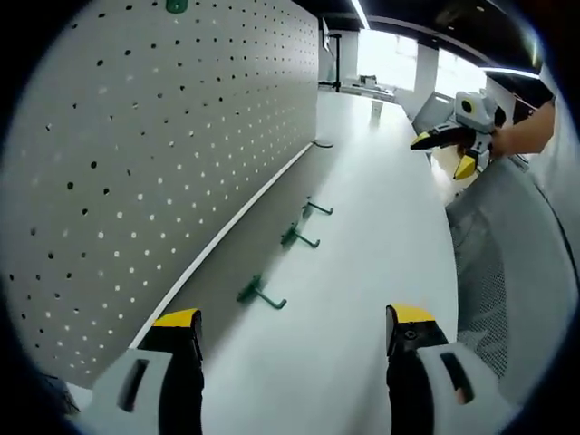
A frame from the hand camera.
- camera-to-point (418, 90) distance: 127.0 inches.
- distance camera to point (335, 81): 65.5 inches.
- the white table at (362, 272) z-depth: 8.8 inches.
